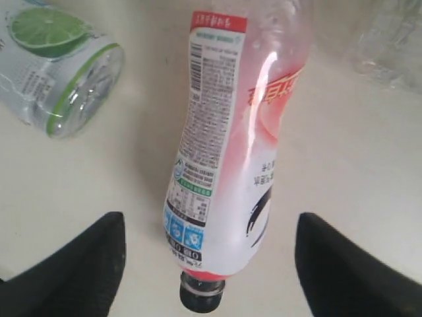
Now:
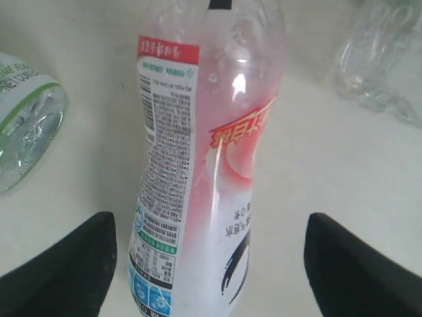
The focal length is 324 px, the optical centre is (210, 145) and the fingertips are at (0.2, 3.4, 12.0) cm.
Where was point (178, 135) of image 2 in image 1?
[221, 93]
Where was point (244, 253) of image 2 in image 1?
[267, 204]
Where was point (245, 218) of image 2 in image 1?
[270, 172]
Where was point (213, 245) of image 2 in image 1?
[243, 191]
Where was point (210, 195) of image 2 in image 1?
[244, 148]
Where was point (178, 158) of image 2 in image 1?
[219, 113]
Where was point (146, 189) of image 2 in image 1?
[188, 143]
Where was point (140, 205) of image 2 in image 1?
[180, 158]
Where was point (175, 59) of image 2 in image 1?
[226, 28]
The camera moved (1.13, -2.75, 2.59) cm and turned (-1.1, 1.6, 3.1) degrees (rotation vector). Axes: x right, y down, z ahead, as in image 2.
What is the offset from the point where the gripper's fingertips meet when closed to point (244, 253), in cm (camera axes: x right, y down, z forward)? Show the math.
Same point in image 1: (267, 204)
Lens distortion: small
With the camera's turn undone = (267, 204) rotated by (1.1, -1.6, -3.1) degrees = (260, 194)
Parallax in y = 194 − 253 = -59 px
Pixels from centre = 194 − 145 = 49 px
Depth = (focal length × move down − pixels from centre × move ahead) / parallax = (324 × (-2.75) − 49 × 2.59) / (-59) = (-891 − 126.91) / (-59) = -1017.91 / (-59) = 17.3 cm
Right of the camera = (x − centre x) × depth / focal length = (244 − 210) × 17.3 / 324 = 1.8 cm
Down from the camera = (y − centre y) × depth / focal length = (253 − 145) × 17.3 / 324 = 5.8 cm
Offset = (right, down, depth) − fingertips = (1.8, 5.8, 17.3) − (0.2, 3.4, 12.0) = (1.6, 2.4, 5.3) cm
Is that point where the fingertips would close? no
